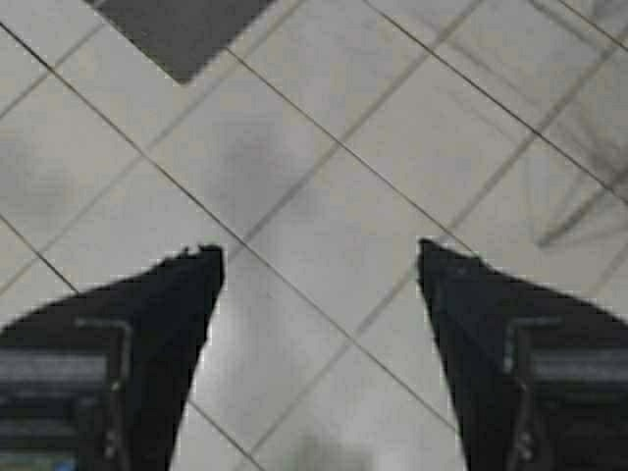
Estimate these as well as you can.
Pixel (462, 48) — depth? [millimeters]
1329 mm

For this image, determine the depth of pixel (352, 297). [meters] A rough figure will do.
1.18 m

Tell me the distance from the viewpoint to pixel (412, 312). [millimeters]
1173 mm

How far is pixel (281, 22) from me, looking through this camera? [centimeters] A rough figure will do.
132 cm

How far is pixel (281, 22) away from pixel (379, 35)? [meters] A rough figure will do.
0.21 m

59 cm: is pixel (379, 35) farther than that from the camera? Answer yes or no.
yes

